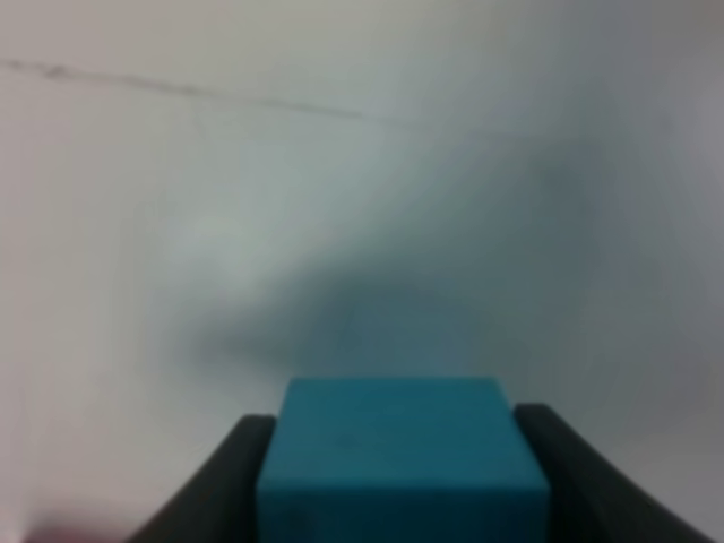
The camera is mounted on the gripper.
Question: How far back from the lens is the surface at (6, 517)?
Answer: 0.171 meters.

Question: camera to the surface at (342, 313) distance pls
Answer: 0.160 meters.

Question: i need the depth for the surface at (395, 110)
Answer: 0.148 meters.

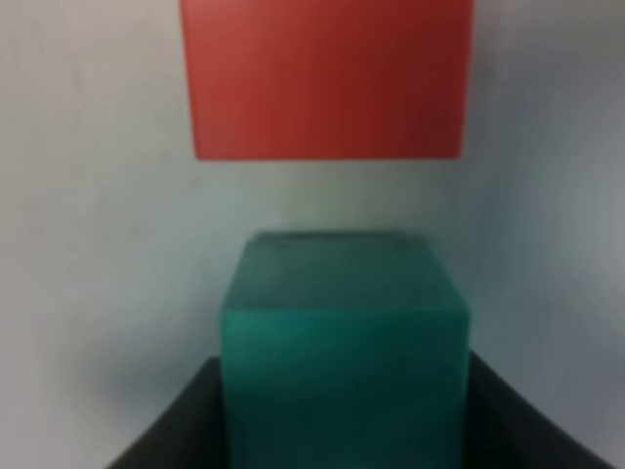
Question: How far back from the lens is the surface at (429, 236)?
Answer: 0.137 meters.

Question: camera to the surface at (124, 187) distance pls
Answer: 0.129 meters.

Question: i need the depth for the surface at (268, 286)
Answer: 0.113 meters.

